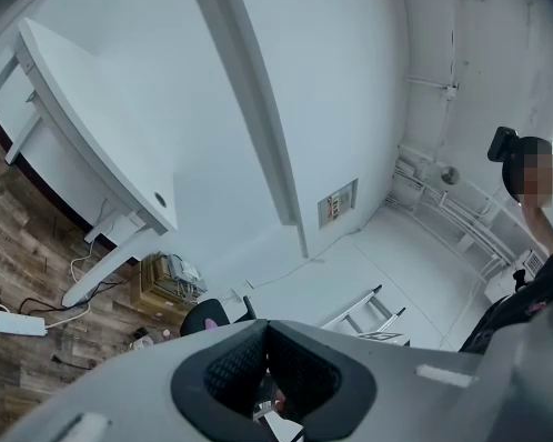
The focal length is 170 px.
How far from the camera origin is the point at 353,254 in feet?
6.683

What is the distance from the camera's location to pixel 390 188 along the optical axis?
2.147m

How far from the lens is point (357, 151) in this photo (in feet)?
4.586

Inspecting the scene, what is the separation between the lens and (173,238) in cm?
111.1

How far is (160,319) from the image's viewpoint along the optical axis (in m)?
1.003

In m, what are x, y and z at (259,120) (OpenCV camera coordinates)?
(-0.099, -0.628, 0.978)

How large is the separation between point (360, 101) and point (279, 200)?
1.030 m

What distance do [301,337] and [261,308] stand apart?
1929mm

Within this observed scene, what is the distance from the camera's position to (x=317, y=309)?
1678mm

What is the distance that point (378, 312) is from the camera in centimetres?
155.5

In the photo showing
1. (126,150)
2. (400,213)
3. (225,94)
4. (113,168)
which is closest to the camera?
(113,168)

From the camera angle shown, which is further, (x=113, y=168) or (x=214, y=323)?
(x=214, y=323)

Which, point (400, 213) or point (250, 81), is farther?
point (400, 213)

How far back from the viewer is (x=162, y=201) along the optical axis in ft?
1.708

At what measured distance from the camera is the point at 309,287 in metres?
1.852

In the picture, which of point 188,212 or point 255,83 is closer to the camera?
point 255,83

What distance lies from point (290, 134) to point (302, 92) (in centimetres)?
26.2

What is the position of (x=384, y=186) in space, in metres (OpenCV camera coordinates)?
(1.422, -0.479, 2.035)

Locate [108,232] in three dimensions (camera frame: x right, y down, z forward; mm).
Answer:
(-1090, 50, 799)

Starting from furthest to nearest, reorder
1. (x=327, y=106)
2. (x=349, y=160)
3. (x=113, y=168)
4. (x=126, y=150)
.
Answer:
(x=349, y=160)
(x=327, y=106)
(x=126, y=150)
(x=113, y=168)

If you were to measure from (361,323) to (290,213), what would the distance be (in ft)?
4.565

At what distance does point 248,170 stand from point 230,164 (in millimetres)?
134

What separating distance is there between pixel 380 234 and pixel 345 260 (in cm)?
65.5
